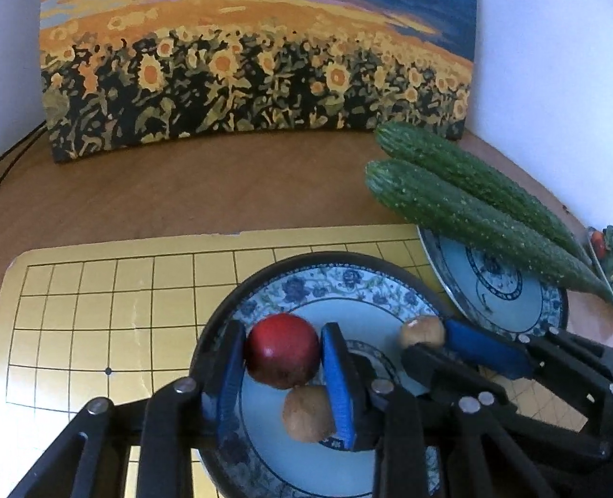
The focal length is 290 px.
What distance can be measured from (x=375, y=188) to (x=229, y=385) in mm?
133

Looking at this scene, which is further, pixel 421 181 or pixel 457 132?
pixel 457 132

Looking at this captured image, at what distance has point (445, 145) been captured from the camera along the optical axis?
0.193m

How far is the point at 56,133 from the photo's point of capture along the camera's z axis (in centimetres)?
16.9

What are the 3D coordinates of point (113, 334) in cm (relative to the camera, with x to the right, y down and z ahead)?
(-9.7, 4.4, 12.0)

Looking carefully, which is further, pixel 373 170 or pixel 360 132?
pixel 360 132

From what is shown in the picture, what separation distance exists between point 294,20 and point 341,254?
0.702 feet

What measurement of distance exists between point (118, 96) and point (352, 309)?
242 mm

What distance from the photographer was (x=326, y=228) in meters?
0.196

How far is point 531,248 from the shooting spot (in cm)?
16.5

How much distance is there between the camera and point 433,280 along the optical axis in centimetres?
18.6

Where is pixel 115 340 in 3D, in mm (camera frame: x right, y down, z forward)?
(-95, 46, 119)

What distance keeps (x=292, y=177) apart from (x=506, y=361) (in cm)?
19.4

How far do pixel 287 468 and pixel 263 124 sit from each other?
0.857 ft

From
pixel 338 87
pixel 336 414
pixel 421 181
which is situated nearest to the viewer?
pixel 336 414

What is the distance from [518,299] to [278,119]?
263 millimetres

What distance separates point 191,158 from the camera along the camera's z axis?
0.218 metres

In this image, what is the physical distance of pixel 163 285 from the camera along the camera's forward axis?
14.4 centimetres

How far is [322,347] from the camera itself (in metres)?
0.113

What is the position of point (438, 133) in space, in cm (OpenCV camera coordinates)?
(17.8, -15.3, 34.0)

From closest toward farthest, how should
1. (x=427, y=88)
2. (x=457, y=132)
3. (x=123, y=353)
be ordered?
(x=123, y=353) < (x=427, y=88) < (x=457, y=132)

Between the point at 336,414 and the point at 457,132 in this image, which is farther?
the point at 457,132

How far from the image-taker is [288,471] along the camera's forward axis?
99 mm
